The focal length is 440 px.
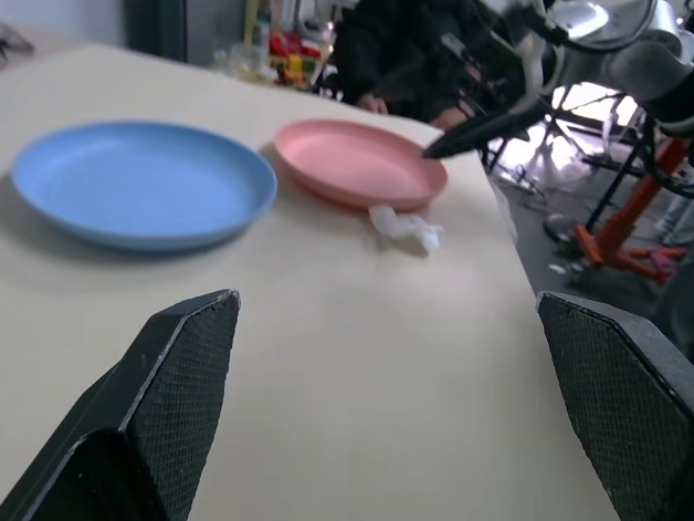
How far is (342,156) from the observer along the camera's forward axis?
491 mm

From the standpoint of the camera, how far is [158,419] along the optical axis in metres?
0.06

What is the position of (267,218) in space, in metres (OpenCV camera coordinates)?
(-0.064, -0.034, 0.356)

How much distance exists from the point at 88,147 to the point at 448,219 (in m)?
0.33

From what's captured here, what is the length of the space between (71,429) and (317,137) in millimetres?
481

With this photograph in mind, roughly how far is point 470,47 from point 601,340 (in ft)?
1.04

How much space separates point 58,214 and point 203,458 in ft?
0.80

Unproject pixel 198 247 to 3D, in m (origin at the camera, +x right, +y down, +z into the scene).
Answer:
(-0.103, -0.009, 0.305)

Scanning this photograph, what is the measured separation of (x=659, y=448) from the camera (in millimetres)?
63

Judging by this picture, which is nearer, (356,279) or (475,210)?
(356,279)

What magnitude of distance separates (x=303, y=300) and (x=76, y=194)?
0.19 m

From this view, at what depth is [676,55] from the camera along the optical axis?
0.33m

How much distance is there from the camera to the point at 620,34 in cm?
32.4

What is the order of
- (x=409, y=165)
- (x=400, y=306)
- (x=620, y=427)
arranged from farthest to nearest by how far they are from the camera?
1. (x=409, y=165)
2. (x=400, y=306)
3. (x=620, y=427)

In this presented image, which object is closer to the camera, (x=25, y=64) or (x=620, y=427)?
(x=620, y=427)

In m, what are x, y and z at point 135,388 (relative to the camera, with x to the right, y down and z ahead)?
(-0.030, 0.018, 0.061)

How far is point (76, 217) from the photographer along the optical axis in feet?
0.96

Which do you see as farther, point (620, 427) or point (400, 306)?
point (400, 306)

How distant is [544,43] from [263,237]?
256 millimetres

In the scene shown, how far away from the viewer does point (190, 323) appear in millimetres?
76

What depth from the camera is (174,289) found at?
0.873ft

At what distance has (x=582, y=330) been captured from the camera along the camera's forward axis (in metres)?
0.08

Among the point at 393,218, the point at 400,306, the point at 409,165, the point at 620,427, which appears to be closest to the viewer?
the point at 620,427
